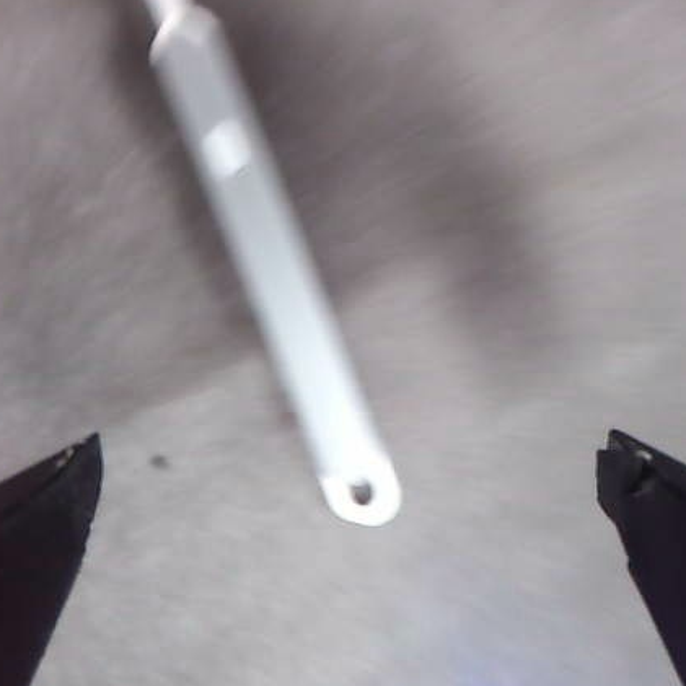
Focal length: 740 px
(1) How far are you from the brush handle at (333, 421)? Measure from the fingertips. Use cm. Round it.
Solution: It's 11 cm.
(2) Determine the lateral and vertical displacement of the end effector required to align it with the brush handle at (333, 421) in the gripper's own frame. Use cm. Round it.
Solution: You'd move 1 cm left and 5 cm down.
